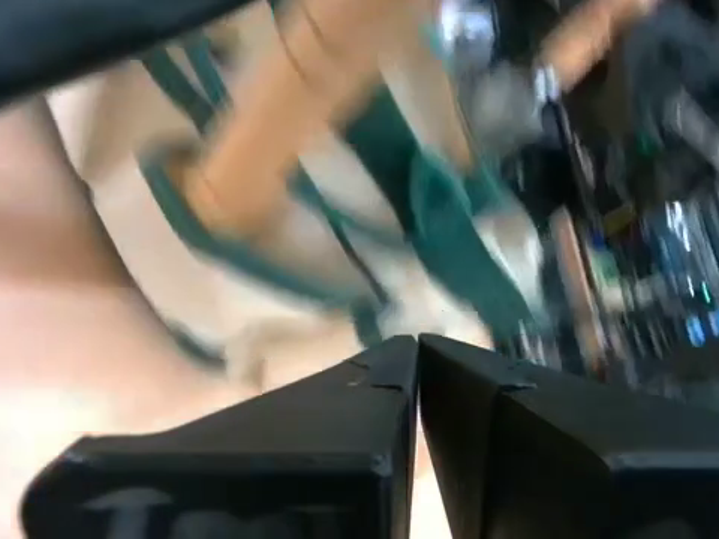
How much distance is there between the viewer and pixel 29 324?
0.559 feet

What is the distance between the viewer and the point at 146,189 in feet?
0.73

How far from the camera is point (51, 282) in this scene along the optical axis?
18.1cm

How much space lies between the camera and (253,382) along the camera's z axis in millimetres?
250

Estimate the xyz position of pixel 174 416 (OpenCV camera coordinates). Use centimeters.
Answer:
(-7.9, 6.3, 20.8)

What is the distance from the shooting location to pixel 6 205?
0.17 metres

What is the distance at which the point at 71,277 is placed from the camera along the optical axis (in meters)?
0.19

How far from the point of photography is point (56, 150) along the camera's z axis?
0.20 meters

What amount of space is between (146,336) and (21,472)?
0.07 meters

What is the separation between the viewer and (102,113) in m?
0.22

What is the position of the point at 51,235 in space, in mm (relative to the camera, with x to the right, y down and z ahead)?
(-116, -13, 186)

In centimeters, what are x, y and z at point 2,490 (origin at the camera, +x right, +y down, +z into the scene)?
(-11.0, 6.8, 15.1)

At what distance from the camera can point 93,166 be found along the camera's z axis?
0.680ft

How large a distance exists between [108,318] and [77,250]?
0.03 m

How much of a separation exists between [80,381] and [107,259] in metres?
0.05
